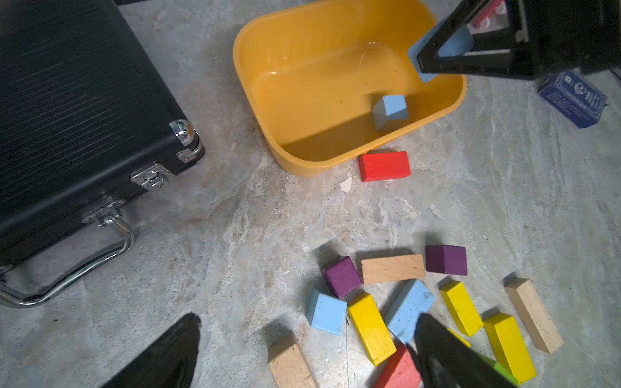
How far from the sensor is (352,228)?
0.261 meters

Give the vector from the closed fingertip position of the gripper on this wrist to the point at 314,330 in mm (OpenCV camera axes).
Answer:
(8, 82, 137)

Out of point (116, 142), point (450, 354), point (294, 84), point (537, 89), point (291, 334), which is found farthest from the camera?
point (537, 89)

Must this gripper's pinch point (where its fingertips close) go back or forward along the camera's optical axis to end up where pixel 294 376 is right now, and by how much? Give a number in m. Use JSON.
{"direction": "forward", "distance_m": 0.099}

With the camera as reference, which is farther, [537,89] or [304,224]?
[537,89]

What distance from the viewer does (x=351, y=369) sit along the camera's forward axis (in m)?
0.230

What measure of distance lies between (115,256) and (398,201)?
0.313m

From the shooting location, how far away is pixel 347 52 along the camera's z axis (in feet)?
1.006

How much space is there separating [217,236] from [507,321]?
0.344 m

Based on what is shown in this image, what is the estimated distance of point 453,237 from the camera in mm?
279

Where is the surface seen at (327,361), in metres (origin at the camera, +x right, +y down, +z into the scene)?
(0.022, 0.161, 0.228)

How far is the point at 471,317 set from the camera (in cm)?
24.9

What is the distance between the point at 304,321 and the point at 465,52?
0.266m

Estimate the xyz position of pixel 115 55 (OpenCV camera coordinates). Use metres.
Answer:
(-0.170, -0.119, 0.194)

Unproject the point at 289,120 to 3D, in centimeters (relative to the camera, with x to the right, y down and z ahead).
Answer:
(-2.2, -9.1, 27.4)

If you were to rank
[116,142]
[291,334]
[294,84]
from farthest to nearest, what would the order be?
1. [294,84]
2. [291,334]
3. [116,142]

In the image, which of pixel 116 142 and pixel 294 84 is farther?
pixel 294 84

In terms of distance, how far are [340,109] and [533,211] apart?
30.5cm

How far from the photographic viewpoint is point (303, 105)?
0.281 metres

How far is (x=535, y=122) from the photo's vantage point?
1.118ft

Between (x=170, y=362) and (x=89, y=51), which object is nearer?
(x=170, y=362)

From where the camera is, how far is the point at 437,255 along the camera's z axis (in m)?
0.250

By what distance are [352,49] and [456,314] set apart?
34.5cm

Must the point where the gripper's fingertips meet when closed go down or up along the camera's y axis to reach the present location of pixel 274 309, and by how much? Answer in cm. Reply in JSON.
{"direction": "down", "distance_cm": 6.0}

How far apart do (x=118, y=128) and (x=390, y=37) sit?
0.344m

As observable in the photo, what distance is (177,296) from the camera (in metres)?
0.219

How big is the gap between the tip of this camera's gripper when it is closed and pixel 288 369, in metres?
0.137
